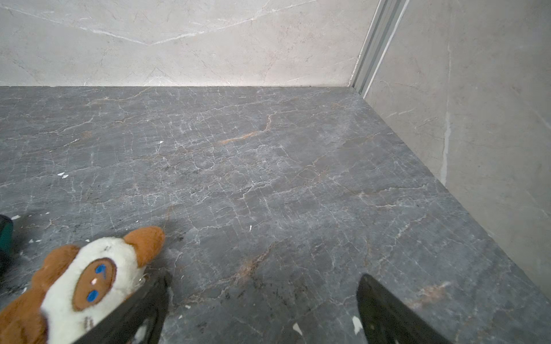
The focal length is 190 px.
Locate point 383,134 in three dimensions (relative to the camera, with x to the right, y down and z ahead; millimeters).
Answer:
(197, -61, 333)

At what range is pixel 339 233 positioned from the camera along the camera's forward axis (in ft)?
0.663

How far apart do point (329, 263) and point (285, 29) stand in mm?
376

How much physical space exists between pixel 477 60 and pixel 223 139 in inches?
14.17

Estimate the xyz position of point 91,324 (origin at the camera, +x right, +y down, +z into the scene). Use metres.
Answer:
(-0.104, 0.083, 0.112)

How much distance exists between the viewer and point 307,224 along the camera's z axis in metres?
0.206

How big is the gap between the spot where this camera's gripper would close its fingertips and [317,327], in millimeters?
91

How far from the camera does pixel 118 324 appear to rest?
62 mm

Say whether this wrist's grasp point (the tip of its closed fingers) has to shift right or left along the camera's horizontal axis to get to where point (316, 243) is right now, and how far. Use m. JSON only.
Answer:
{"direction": "right", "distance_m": 0.047}

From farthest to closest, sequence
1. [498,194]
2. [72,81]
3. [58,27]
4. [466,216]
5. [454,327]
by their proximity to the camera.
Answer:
[72,81] → [58,27] → [498,194] → [466,216] → [454,327]

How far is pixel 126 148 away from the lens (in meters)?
0.257

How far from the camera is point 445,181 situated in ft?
1.003

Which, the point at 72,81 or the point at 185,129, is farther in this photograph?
the point at 72,81

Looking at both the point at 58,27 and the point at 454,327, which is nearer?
the point at 454,327

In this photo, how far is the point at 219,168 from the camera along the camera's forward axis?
0.811ft

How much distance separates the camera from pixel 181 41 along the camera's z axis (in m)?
0.350

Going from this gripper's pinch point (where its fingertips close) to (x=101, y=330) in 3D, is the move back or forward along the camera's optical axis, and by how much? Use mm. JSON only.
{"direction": "back", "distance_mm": 36}

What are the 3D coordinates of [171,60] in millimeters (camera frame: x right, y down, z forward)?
(-186, -198, 366)

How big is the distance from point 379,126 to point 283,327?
33.2cm

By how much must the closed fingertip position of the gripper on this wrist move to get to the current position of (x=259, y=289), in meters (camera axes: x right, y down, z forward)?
(-0.009, 0.043, 0.068)

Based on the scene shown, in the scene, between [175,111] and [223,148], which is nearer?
[223,148]

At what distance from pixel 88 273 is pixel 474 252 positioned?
1.121 ft

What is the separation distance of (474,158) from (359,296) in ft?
1.016

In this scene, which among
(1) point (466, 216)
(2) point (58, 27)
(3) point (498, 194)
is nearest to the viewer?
(1) point (466, 216)

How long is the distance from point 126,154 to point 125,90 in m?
0.181

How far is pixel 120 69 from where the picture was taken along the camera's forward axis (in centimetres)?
36.3

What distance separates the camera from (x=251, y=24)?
0.350 metres
